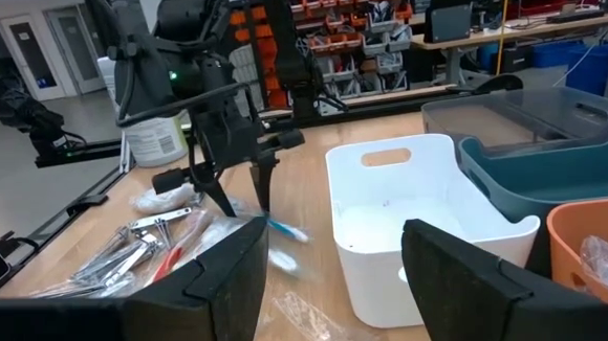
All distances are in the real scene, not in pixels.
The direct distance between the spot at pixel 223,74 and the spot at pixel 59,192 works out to 142 inches.
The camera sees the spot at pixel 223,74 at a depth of 15 inches.
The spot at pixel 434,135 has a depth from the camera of 15 inches.
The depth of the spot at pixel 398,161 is 16 inches.
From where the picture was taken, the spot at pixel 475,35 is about 89 inches away.
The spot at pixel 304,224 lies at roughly 16 inches from the camera.
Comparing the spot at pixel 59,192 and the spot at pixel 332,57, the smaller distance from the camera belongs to the spot at pixel 332,57.
